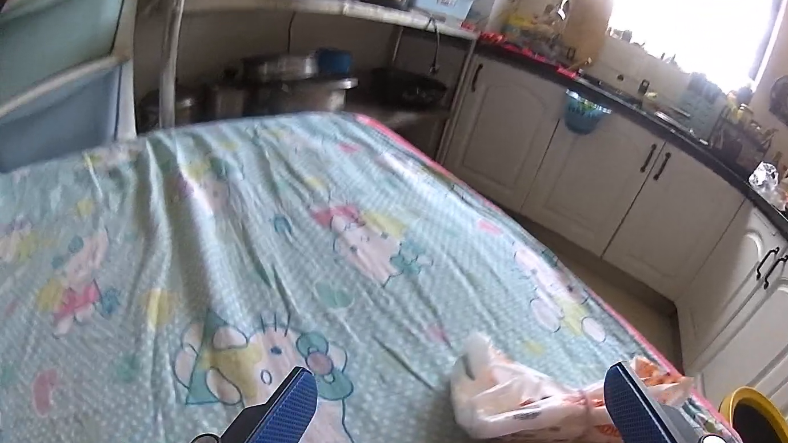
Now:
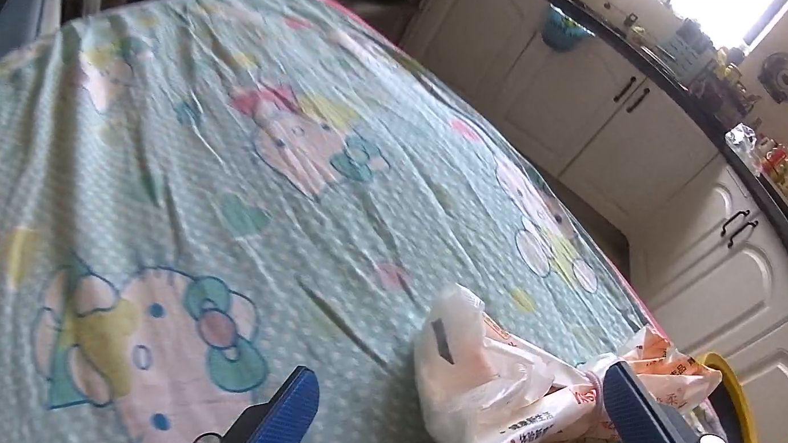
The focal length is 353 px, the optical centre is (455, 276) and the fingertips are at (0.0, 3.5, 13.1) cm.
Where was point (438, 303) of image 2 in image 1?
[463, 344]
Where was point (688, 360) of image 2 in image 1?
[663, 378]
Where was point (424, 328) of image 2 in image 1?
[456, 362]
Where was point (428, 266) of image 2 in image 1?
[462, 327]
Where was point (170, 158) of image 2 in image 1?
[274, 256]
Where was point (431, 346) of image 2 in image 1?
[461, 372]
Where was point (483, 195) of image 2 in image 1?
[503, 276]
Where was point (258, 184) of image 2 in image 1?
[341, 276]
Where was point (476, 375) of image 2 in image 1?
[488, 385]
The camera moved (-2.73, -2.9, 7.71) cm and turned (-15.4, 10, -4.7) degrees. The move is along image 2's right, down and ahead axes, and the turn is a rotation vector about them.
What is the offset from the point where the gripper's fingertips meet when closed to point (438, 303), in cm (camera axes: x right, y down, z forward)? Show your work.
Match in image 1: (463, 344)
Lens distortion: small
Without the rotation = (463, 344) rotated by (15.4, -10, 4.7) degrees = (399, 246)
Parallax in y = 246 − 303 = -57 px
Pixels from centre = 246 − 276 = -30 px
Depth = (focal length × move down − pixels from centre × move ahead) / parallax = (353 × (-2.9) − (-30) × 7.71) / (-57) = (-1023.7 − (-231.3)) / (-57) = -792.4 / (-57) = 13.9 cm
Right of the camera = (x − centre x) × depth / focal length = (438 − 455) × 13.9 / 353 = -0.7 cm
Down from the camera = (y − centre y) × depth / focal length = (303 − 276) × 13.9 / 353 = 1.1 cm
Offset = (right, down, depth) − fingertips = (-0.7, 1.1, 13.9) − (0.0, 3.5, 13.1) = (-0.7, -2.4, 0.8) cm
Between the fingers? no
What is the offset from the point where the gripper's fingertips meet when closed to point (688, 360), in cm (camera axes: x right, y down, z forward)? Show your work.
Match in image 1: (663, 378)
Lens distortion: too large to triangulate
Depth by eye ≈ 16.3 cm
Right of the camera ≈ 13.1 cm
Down from the camera ≈ 4.8 cm
Offset = (right, down, depth) − fingertips = (13.1, 4.8, 16.3) − (0.0, 3.5, 13.1) = (13.1, 1.3, 3.2) cm
Between the fingers? no
